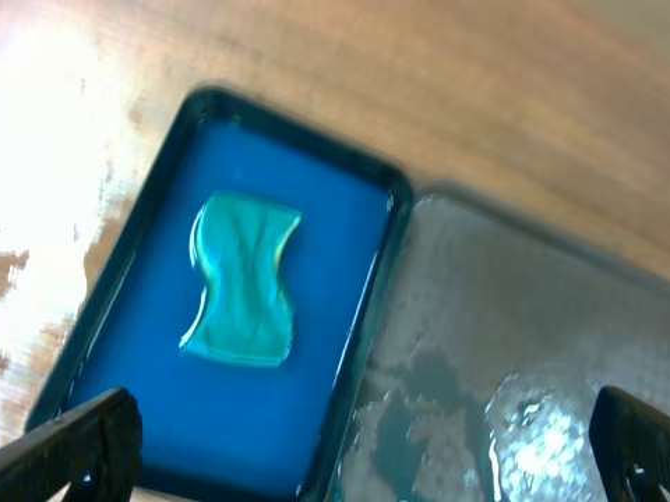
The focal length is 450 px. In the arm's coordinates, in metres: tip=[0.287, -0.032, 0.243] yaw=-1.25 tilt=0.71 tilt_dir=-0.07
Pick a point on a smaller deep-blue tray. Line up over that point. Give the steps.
Smaller deep-blue tray: at (243, 424)
Where the gripper would land: (260, 359)
Gap right in the picture ≈ -0.007 m
Gap up in the picture ≈ -0.046 m
Picture right, in the arm's axes = (cos(yaw), sin(yaw)) = (cos(-1.25), sin(-1.25)) = (0.315, -0.949)
Picture up, in the arm's axes = (-sin(yaw), cos(yaw)) = (0.949, 0.315)
Move = gap right · picture right + gap up · picture up = -0.007 · (0.315, -0.949) + (-0.046) · (0.949, 0.315) = (-0.046, -0.008) m
Goal = tip + move = (0.287, -0.032) + (-0.046, -0.008) = (0.241, -0.040) m
Distance to move = √((-0.046)² + (-0.008)²) = 0.047 m
Lined up already (within 0.02 m)? 0.047 ≥ 0.02, so no
